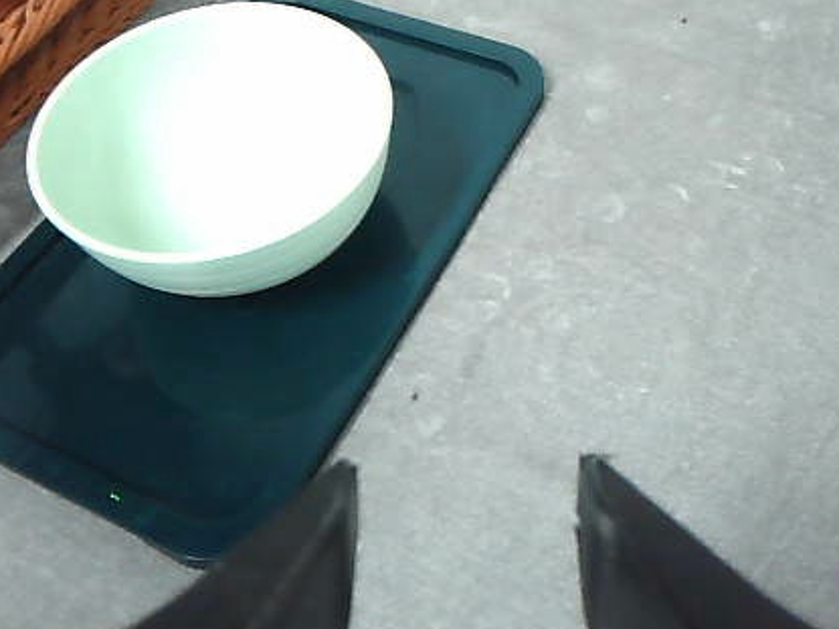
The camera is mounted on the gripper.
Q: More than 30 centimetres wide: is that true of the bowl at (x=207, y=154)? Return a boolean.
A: false
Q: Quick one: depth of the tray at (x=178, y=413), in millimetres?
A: 336 millimetres
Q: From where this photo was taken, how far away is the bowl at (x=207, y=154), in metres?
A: 0.387 metres
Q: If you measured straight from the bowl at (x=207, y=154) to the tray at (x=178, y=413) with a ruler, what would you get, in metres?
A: 0.114 metres
